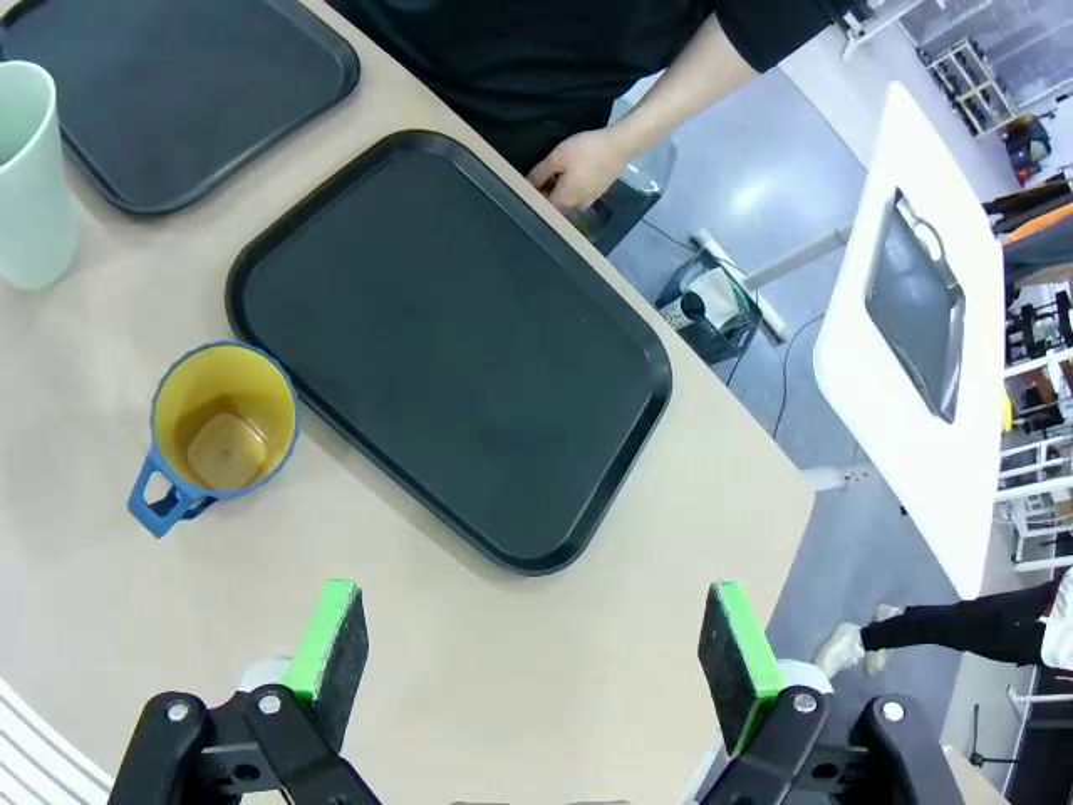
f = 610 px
Please work out how wide the tray at (426,311) is. Use a full sentence. The real-world width of the tray at (426,311) is close to 34.4 cm.
How far is the pale green tumbler at (39,233) from me, looking through this camera? Use a full sentence. Relative to the camera, the pale green tumbler at (39,233) sits at a depth of 27.6 cm.
what depth is the mug at (225,403) at
Use a full sentence. The estimated depth of the mug at (225,403) from the camera is 35.4 cm.
